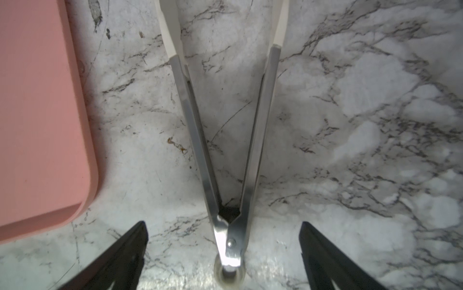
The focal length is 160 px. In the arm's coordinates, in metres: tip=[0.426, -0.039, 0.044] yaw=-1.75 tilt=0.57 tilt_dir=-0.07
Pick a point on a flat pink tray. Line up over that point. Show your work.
Flat pink tray: at (37, 112)
Where the gripper would land: (224, 222)
Error right in the image ≈ -0.163 m
Error up in the image ≈ 0.076 m
Image right, in the arm's axes = (cos(yaw), sin(yaw)) = (cos(-1.75), sin(-1.75)) = (-0.178, -0.984)
Image up, in the arm's axes = (-sin(yaw), cos(yaw)) = (0.984, -0.178)
Move = error right × image right + error up × image up = -0.163 × (-0.178, -0.984) + 0.076 × (0.984, -0.178) = (0.104, 0.147) m
New position = tip + move = (0.426, -0.039) + (0.104, 0.147) = (0.530, 0.108) m
Distance to move = √(0.104² + 0.147²) = 0.180 m
Lined up before the move (within 0.02 m)? 0.180 ≥ 0.02, so no
